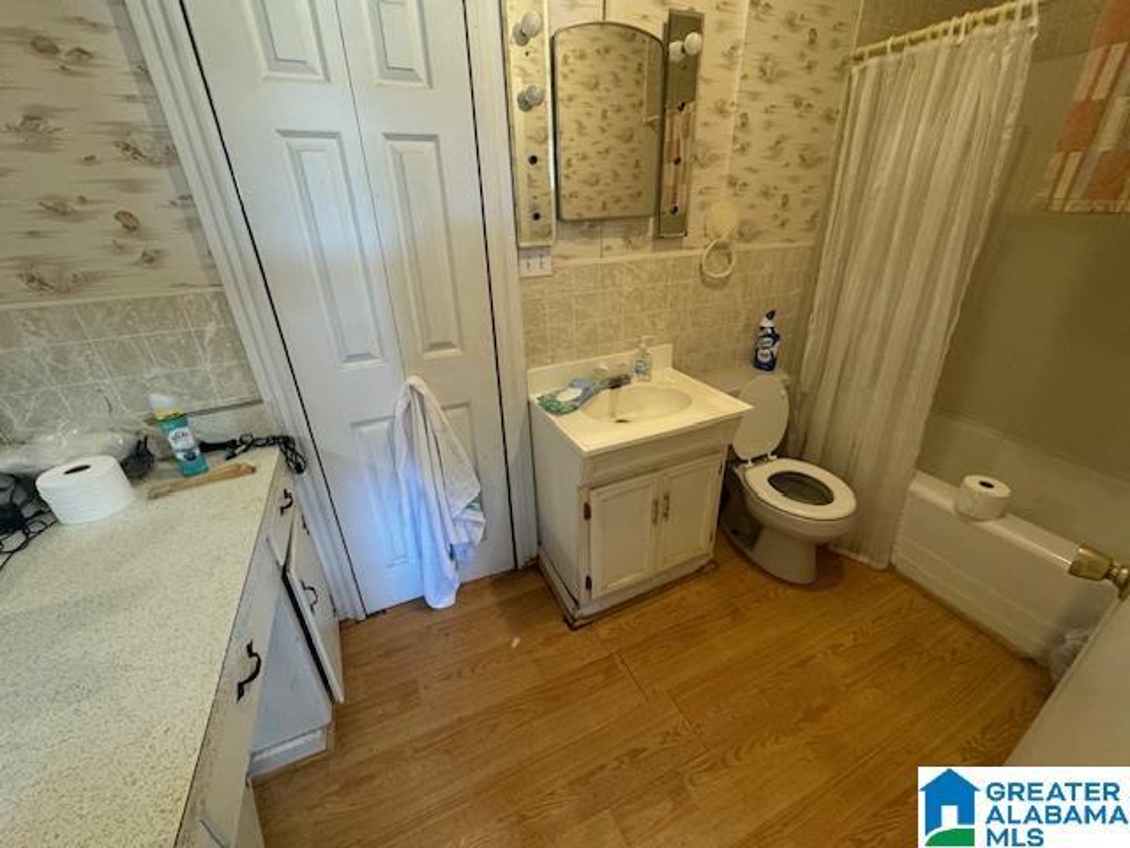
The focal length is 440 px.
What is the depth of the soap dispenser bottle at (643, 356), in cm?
171.0
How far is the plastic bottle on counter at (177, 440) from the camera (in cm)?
108.2
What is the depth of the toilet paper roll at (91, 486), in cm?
94.5
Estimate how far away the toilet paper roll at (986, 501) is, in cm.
148.3
